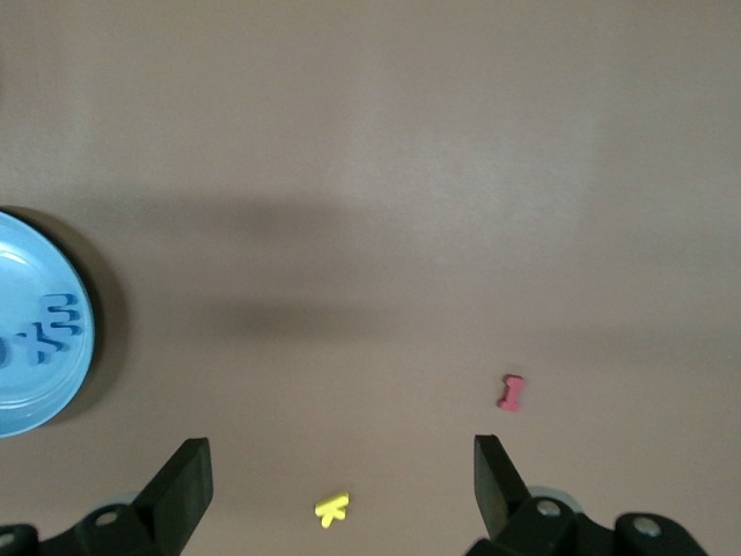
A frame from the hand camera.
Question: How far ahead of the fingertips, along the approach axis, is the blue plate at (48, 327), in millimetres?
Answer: about 219 mm

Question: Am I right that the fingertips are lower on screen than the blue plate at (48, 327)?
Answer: yes

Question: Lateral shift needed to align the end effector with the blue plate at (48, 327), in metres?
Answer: left by 0.265 m

